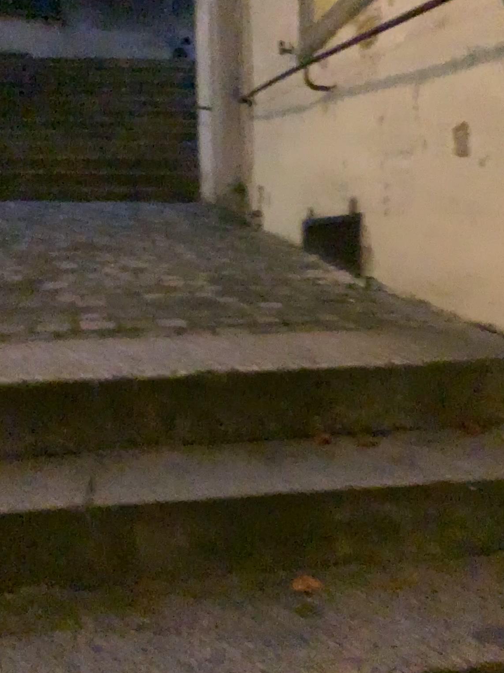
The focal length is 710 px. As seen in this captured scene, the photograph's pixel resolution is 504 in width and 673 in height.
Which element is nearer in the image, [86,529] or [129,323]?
[86,529]

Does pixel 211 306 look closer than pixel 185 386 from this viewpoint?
No

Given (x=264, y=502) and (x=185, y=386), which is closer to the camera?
(x=264, y=502)

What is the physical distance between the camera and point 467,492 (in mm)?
1351

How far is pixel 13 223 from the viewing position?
4203 mm

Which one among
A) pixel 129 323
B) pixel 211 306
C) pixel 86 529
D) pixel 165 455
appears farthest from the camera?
pixel 211 306

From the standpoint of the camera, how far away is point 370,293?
2.44 metres

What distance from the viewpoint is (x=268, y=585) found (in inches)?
48.6

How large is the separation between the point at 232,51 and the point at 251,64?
0.49 m

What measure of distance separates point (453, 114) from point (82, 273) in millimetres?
1447

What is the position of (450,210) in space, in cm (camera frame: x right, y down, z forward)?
(57, -36, 204)

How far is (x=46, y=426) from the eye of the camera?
1.48 metres

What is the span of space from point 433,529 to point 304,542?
26cm

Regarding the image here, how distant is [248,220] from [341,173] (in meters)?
1.53

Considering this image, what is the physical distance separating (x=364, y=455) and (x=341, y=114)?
6.04 ft

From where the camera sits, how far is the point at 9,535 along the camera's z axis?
123 centimetres

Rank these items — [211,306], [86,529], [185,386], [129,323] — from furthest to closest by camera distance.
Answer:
[211,306]
[129,323]
[185,386]
[86,529]

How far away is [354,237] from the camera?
110 inches

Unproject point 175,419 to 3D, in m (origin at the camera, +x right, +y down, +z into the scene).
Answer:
(-0.16, 0.18, 1.52)

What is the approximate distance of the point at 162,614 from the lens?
1155mm

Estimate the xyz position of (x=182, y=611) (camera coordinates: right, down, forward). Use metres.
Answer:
(-0.12, 0.45, 1.16)

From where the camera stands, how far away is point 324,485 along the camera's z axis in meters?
1.30

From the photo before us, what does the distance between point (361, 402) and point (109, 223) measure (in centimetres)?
297
